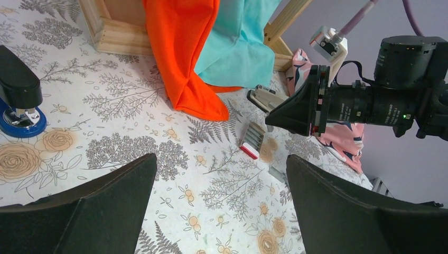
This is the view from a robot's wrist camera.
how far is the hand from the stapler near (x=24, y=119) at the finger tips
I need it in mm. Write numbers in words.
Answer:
two hundred twenty-one millimetres
